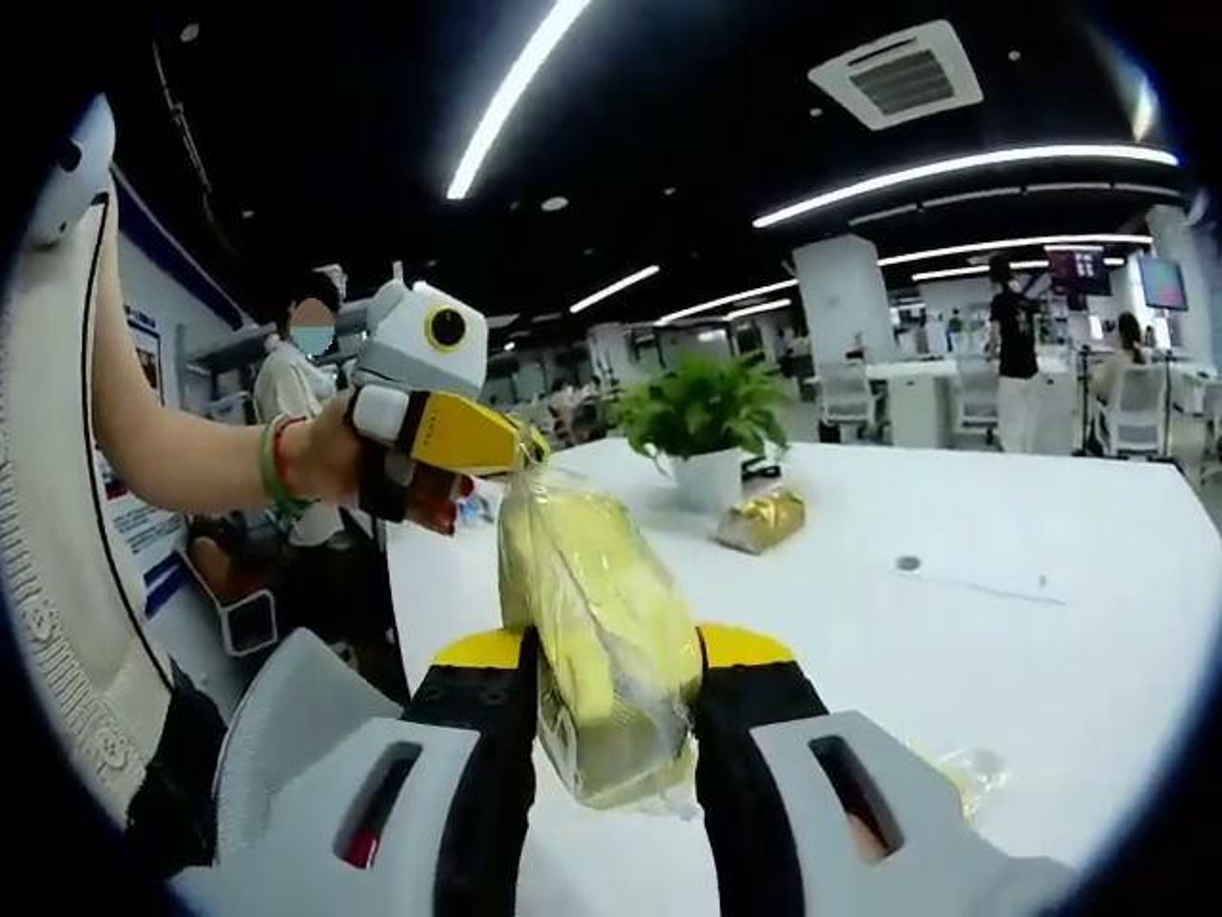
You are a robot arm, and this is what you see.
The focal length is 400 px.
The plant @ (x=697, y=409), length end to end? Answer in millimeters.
347 mm

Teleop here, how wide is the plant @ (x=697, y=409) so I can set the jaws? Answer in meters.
0.184 m

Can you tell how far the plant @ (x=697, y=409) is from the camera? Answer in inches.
28.8 in

